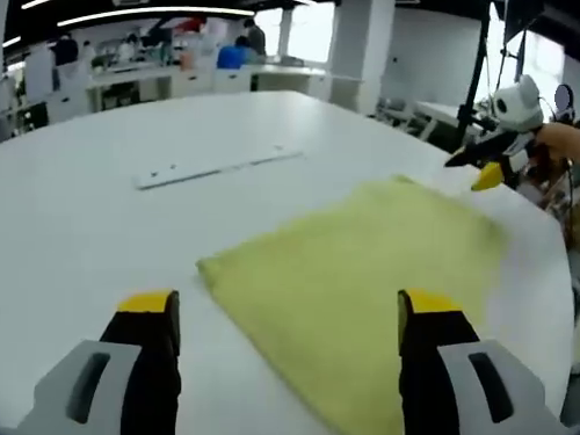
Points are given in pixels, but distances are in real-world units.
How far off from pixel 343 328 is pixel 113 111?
34.52 inches

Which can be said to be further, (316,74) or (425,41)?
(425,41)

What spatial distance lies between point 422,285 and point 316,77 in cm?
299.9

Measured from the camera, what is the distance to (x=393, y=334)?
17.3 centimetres

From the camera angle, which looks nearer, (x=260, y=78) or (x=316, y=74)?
(x=316, y=74)

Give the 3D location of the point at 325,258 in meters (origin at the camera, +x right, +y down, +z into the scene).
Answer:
(0.034, 0.040, 0.237)

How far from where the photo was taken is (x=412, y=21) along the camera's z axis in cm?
315.9

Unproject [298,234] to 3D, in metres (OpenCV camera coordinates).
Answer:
(0.009, 0.018, 0.261)

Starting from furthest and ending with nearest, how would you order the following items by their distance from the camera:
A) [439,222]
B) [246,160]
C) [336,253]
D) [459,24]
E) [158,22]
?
[158,22] → [459,24] → [246,160] → [439,222] → [336,253]

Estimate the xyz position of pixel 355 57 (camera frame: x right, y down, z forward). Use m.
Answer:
(1.137, -2.681, 3.435)

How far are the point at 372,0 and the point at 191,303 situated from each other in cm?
463.5

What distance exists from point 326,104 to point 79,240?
0.898 m

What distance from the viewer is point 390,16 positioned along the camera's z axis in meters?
3.040

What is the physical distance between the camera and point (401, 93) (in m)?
3.972

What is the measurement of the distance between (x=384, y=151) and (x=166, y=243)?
0.484m

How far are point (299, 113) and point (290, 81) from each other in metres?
2.556

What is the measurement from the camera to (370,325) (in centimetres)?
18.0

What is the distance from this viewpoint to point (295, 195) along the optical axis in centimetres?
32.8

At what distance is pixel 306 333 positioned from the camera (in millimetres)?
170

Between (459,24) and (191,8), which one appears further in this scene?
(191,8)

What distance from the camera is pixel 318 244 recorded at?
9.94 inches

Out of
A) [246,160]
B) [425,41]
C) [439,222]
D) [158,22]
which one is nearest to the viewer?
[439,222]

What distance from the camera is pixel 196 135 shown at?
46.8cm
